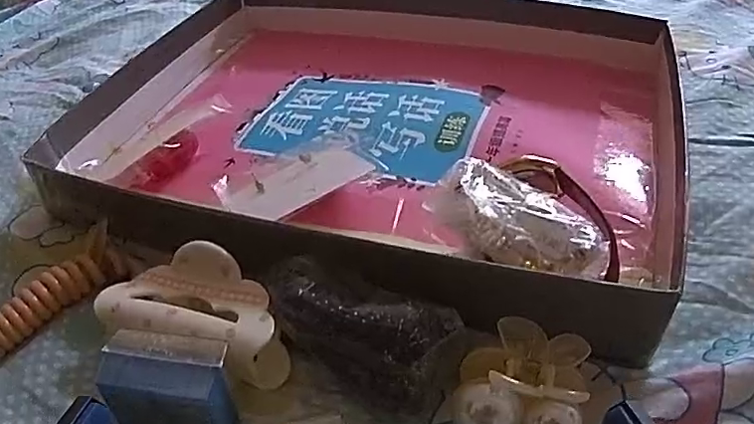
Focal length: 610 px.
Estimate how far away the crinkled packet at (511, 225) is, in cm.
23.0
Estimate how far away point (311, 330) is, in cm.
20.9
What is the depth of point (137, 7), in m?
0.540
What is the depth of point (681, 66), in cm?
35.1
